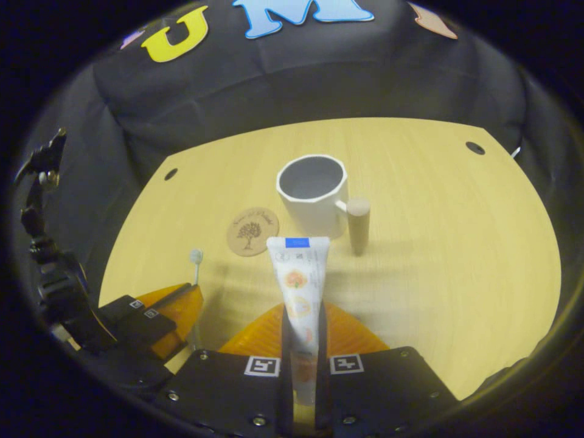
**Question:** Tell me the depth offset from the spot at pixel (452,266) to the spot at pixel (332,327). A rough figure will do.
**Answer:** -9 cm

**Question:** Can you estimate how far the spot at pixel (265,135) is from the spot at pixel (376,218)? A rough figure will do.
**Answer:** 42 cm

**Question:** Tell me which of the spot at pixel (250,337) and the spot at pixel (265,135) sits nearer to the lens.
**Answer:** the spot at pixel (250,337)

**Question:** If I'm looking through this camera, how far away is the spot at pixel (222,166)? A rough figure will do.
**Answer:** 47 cm

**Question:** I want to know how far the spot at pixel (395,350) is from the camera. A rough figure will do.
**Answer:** 6 cm

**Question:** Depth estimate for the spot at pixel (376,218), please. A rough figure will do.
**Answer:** 27 cm

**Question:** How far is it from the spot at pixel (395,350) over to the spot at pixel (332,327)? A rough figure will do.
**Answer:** 5 cm

